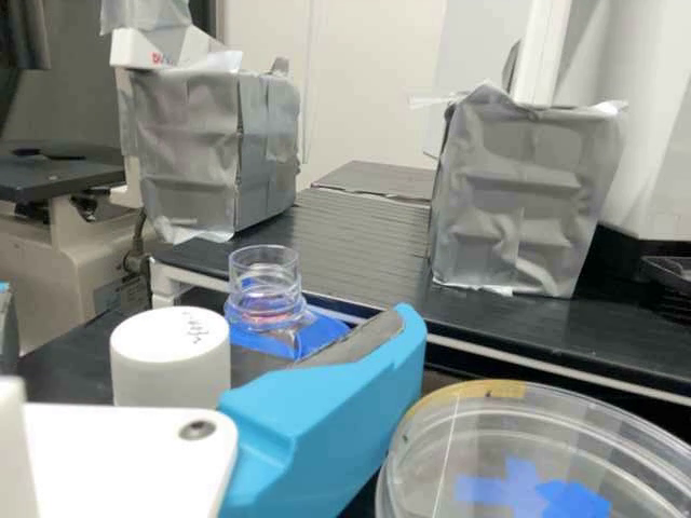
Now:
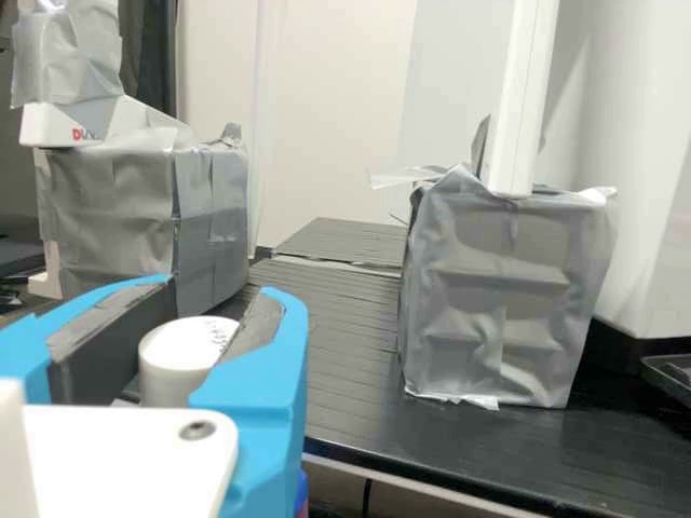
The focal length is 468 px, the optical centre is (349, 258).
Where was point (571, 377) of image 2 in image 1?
[577, 271]
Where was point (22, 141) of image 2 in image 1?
[112, 63]
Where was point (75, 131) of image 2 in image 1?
[154, 55]
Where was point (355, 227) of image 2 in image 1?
[389, 168]
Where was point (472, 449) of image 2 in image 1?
[487, 318]
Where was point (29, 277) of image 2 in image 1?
[111, 189]
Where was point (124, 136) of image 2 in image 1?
[194, 61]
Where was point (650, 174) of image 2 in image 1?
[661, 91]
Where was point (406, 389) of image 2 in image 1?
[434, 279]
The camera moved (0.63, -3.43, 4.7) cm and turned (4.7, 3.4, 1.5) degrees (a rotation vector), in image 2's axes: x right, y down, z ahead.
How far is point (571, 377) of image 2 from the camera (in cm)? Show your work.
Match in image 1: (577, 271)
Lens distortion: small
Without the rotation = (577, 271) rotated by (-4.7, -3.4, -1.5) degrees = (545, 303)
Disparity in y = 303 − 377 = -74 px
Pixels from centre = 303 − 258 = 45 px
Depth = (focal length × move down − pixels from centre × move ahead) ÷ disparity = (468 × (-3.43) − 45 × 4.7) ÷ (-74) = (-1605.24 − 211.5) ÷ (-74) = -1816.74 ÷ (-74) = 24.6 cm
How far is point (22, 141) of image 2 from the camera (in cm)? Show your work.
Match in image 1: (112, 63)
Lens distortion: small
Without the rotation = (112, 63) rotated by (-4.7, -3.4, -1.5) degrees = (79, 108)
Disparity in x = 79 − 22 = 57 px
Pixels from centre = 79 − 349 = -270 px
Depth = (focal length × move right − pixels from centre × move ahead) ÷ disparity = (468 × 0.63 − (-270) × 4.7) ÷ 57 = (294.84 − (-1269)) ÷ 57 = 1563.84 ÷ 57 = 27.4 cm
